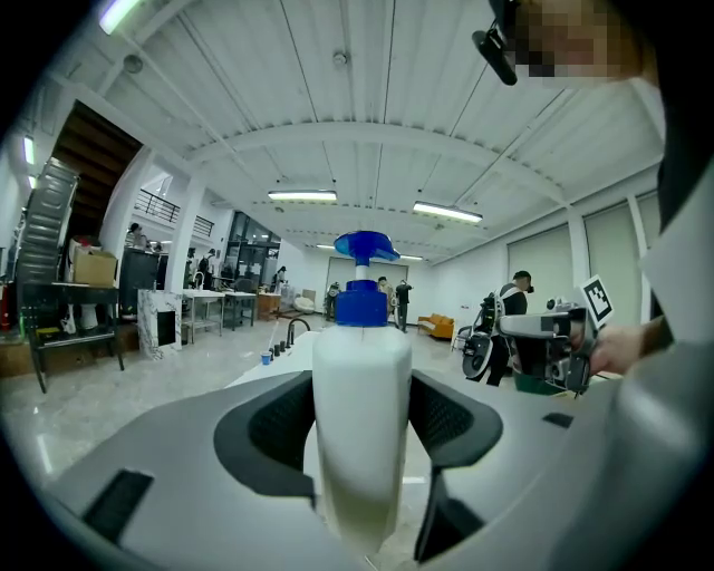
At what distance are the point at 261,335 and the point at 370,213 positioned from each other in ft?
11.25

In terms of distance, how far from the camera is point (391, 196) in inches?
109.33

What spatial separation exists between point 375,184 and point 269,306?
403.6 cm

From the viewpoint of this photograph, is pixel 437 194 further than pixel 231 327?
No

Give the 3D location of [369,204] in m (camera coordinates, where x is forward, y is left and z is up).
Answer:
(3.148, -0.205, 1.640)

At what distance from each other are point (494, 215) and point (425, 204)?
1584 millimetres

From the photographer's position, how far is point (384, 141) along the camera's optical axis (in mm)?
1405

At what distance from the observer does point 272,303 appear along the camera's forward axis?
4.52 metres

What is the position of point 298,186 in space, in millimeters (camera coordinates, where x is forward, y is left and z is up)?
(2720, 1117, 1836)

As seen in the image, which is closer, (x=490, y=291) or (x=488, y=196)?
(x=488, y=196)

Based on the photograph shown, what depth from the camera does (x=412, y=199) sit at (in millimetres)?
2738

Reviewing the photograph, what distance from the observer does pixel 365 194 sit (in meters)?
2.81

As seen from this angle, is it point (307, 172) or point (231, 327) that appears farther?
point (231, 327)

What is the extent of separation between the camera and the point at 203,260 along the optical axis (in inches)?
149.03

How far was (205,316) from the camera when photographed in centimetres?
252.6

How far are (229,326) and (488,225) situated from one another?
6.10 metres

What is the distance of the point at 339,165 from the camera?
2112mm
